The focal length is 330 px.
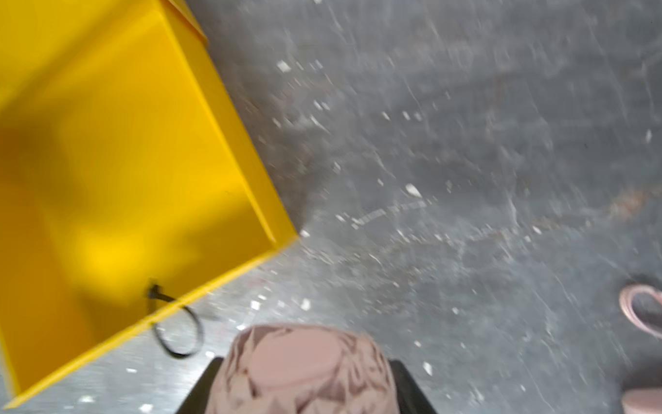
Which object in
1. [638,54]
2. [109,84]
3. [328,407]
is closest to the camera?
[328,407]

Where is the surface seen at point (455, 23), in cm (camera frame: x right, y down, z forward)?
(8.1, -11.3, 21.5)

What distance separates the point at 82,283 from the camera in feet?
0.82

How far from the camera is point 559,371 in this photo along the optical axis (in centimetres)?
20.7

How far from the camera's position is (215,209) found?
0.766ft

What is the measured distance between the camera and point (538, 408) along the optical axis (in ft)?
0.68

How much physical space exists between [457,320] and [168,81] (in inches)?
10.14

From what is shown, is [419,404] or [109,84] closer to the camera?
[419,404]

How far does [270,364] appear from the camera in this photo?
68 millimetres

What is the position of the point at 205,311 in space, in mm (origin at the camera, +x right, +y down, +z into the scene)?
(-92, 70, 237)

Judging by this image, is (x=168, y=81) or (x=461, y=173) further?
(x=168, y=81)

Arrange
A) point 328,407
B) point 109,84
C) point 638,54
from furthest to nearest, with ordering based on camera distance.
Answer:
point 109,84 → point 638,54 → point 328,407

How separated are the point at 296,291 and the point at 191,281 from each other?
78mm

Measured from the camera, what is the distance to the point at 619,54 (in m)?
0.20

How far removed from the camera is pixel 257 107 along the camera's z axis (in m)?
0.23

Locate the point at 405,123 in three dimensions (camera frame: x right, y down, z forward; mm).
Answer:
(49, -53, 219)

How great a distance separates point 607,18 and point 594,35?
1.2 cm

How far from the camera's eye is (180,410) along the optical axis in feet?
0.22

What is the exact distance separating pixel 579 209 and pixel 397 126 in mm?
117

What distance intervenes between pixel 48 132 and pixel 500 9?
0.35 m

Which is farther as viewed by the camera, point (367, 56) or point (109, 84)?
point (109, 84)

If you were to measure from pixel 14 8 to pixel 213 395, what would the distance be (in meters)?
0.19

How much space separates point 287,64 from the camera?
0.754 feet
